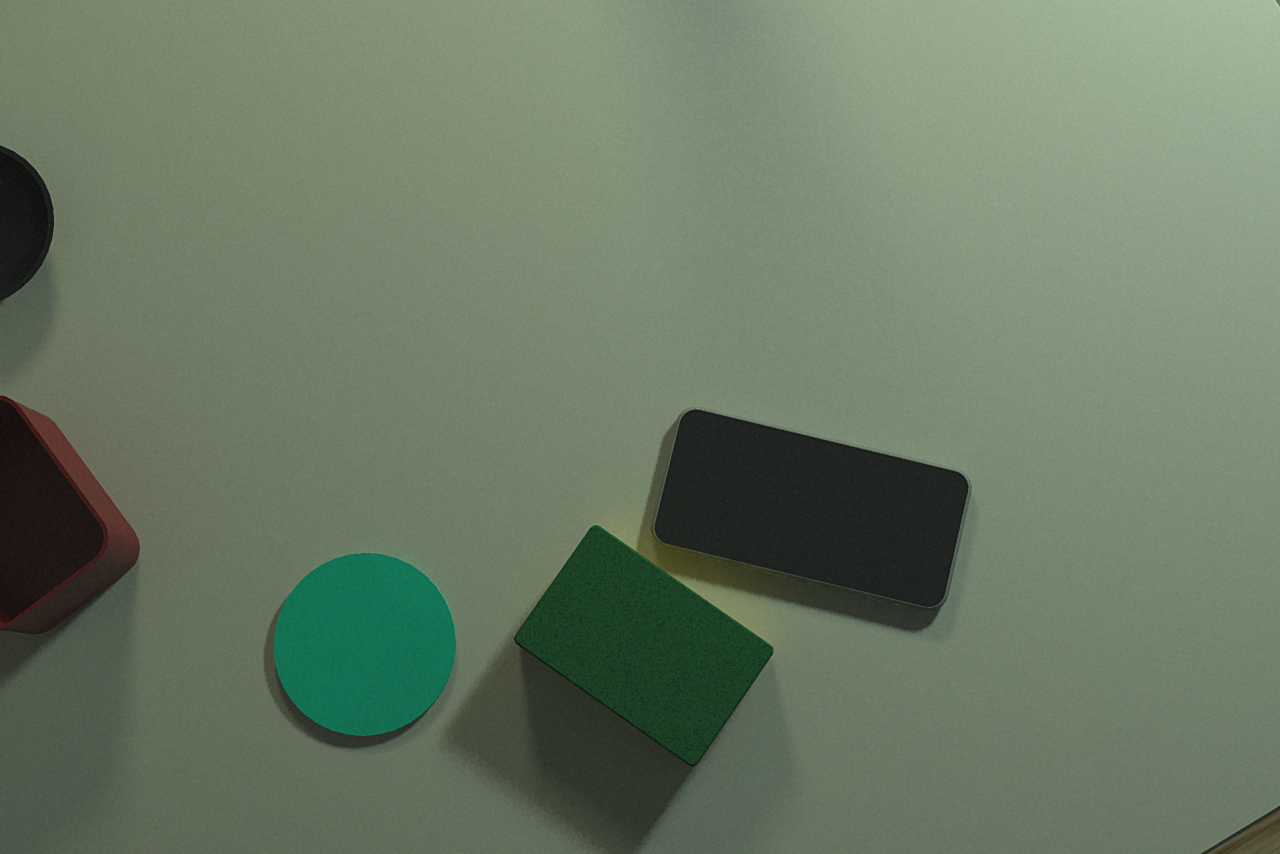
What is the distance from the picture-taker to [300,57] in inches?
41.52

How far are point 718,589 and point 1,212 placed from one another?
0.411 m

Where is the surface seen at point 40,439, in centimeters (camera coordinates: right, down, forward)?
(-28.4, 0.6, 96.9)

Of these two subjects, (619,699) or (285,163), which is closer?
(619,699)

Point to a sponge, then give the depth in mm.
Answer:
(644, 645), 979 mm

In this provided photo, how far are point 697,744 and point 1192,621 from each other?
25.4cm

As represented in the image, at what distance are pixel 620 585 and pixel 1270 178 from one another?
391 millimetres

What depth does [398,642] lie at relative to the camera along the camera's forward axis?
100.8cm

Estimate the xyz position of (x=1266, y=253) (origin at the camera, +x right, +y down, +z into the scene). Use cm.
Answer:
(31.7, -8.8, 103.4)

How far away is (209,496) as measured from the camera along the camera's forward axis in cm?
102.3

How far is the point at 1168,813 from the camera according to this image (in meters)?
0.995

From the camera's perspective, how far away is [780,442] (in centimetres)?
101.5

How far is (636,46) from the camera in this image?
1.053 meters

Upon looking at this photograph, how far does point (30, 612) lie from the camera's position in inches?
37.76

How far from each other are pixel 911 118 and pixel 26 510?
0.488 metres

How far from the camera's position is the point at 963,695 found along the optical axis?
3.296ft
